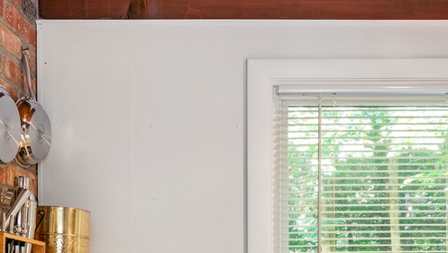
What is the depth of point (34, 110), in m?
2.73
